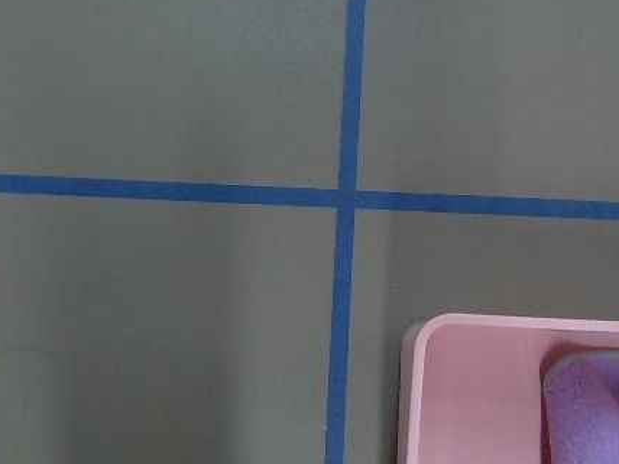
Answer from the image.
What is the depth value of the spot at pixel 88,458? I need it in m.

0.358

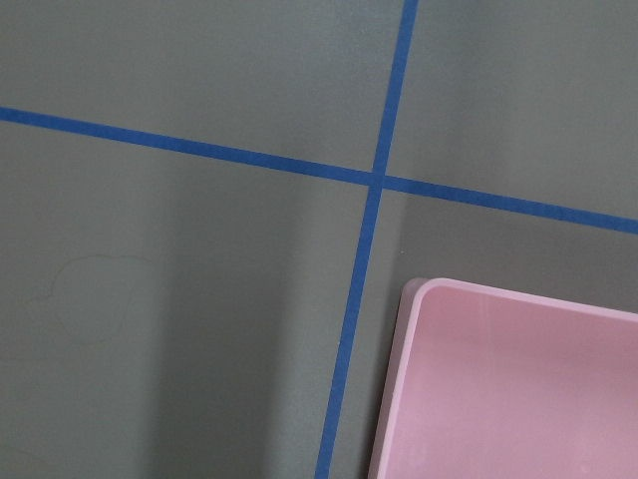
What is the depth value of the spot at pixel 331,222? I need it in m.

0.344

